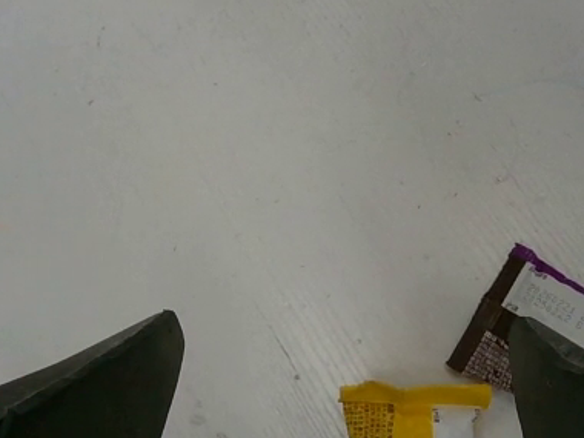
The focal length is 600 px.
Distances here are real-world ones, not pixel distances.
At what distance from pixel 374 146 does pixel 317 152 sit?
0.028 meters

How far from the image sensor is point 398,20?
0.965ft

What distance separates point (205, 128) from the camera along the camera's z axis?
31.9 cm

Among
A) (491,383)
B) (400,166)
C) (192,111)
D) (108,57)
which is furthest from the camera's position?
(108,57)

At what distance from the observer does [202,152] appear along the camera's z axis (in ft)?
1.040

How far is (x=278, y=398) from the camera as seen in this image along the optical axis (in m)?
0.284

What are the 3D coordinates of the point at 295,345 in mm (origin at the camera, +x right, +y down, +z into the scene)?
(2, 60, 285)

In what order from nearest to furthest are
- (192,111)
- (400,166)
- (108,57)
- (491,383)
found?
1. (491,383)
2. (400,166)
3. (192,111)
4. (108,57)

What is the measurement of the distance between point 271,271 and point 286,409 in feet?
0.218

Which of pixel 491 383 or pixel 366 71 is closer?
pixel 491 383

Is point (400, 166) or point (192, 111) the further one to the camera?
point (192, 111)

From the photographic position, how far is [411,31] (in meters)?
0.291

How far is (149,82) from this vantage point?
1.094 ft

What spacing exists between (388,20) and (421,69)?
31mm

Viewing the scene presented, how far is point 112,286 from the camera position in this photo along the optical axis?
1.055ft

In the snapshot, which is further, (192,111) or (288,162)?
(192,111)

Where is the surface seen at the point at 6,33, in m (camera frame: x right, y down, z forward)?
(-0.159, -0.104, 0.368)

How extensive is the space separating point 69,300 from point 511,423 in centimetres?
23.0

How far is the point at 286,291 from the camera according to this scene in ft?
0.955

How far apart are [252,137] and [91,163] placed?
9.1cm

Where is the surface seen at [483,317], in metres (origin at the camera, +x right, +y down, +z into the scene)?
(0.085, 0.043, 0.256)

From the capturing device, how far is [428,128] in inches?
11.07

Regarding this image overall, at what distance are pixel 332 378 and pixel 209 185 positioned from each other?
0.115 meters
